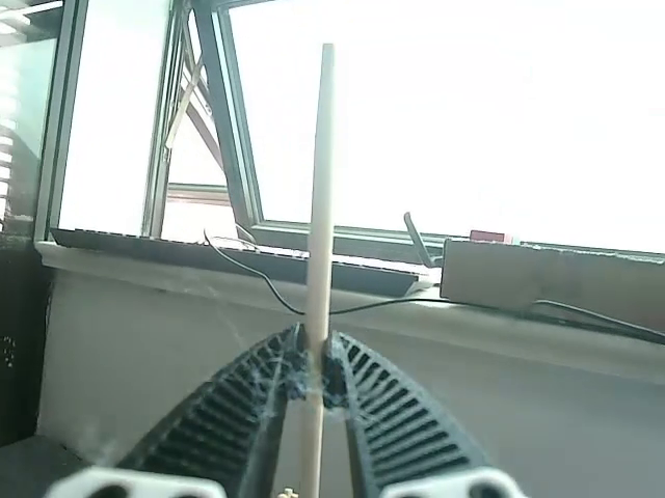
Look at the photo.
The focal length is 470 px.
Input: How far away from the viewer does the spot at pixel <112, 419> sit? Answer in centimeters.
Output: ~58.2 cm
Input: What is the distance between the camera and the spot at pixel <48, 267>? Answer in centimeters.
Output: ~62.0 cm
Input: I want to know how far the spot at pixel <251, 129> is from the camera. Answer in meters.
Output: ~0.902 m
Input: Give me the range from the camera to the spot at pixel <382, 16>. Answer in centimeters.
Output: ~72.3 cm
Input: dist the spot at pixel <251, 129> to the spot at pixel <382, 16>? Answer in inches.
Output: ~12.7 in
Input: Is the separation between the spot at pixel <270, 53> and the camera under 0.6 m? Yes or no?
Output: no
